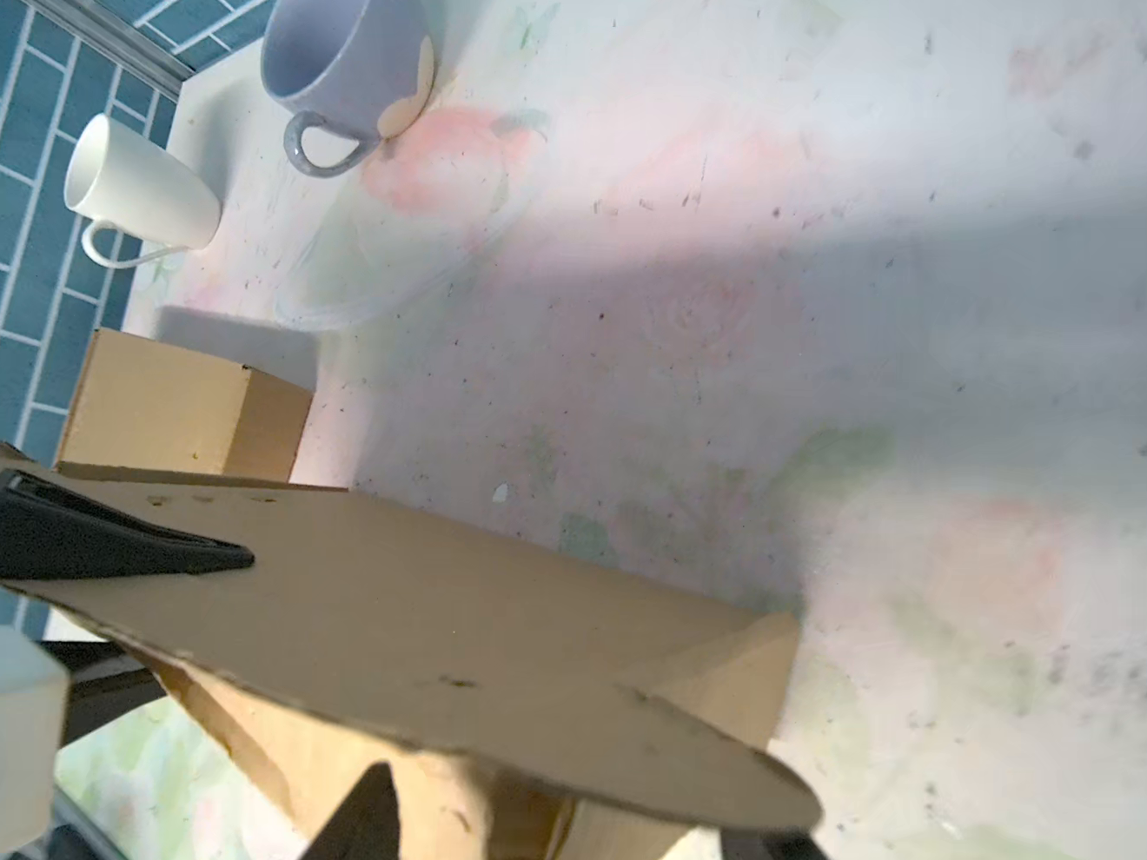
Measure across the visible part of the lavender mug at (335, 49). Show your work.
Actual size ≈ 12.5 cm
Edges: (261, 74), (425, 21)
Size in the image = √((425 − 261)² + (74 − 21)²) = 172 px
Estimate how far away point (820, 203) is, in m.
0.266
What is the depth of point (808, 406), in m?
0.253
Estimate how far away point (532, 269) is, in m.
0.350
